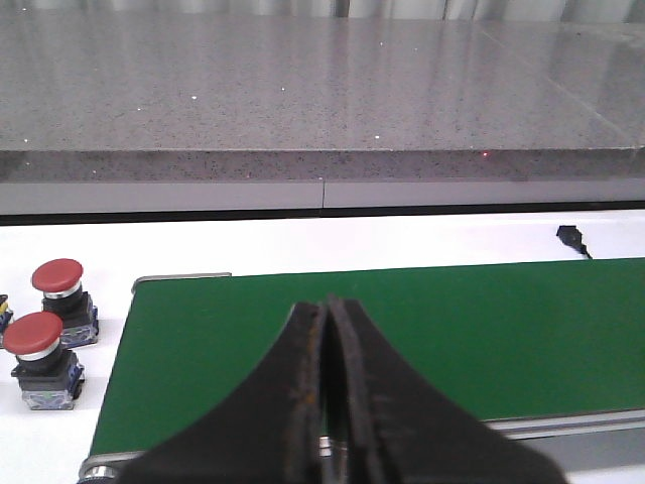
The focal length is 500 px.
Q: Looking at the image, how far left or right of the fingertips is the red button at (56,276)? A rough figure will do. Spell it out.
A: left twenty-one centimetres
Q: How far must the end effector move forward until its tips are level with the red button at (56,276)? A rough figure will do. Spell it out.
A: twenty-seven centimetres
